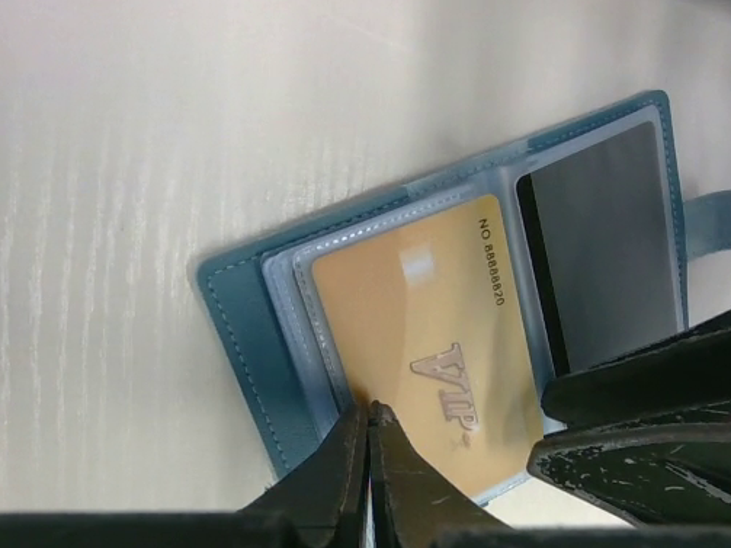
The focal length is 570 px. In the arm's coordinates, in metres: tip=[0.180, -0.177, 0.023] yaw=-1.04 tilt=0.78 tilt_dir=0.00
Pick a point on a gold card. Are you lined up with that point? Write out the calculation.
Gold card: pixel (420, 301)
Spot straight below the gripper: (347, 404)
Gap right in the picture ≈ 0.019 m
Gap up in the picture ≈ 0.030 m
Picture right, in the arm's axes = (cos(yaw), sin(yaw)) = (cos(-1.04), sin(-1.04)) = (0.506, -0.862)
Picture up, in the arm's axes = (-sin(yaw), cos(yaw)) = (0.862, 0.506)
Move = gap right × picture right + gap up × picture up = 0.019 × (0.506, -0.862) + 0.030 × (0.862, 0.506) = (0.035, -0.001) m
Target = tip + move = (0.180, -0.177) + (0.035, -0.001) = (0.215, -0.178) m
Distance to move = √(0.035² + (-0.001)²) = 0.035 m
Lined up (within 0.02 m)? 0.035 ≥ 0.02, so no
